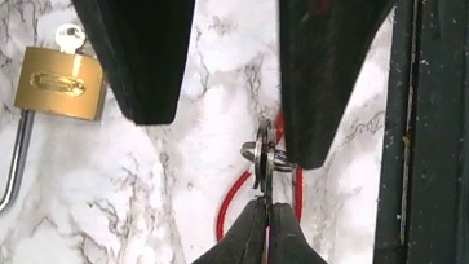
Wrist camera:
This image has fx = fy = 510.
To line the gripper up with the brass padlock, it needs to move 0.156 m to the left.
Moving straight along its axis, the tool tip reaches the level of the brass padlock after 0.187 m.
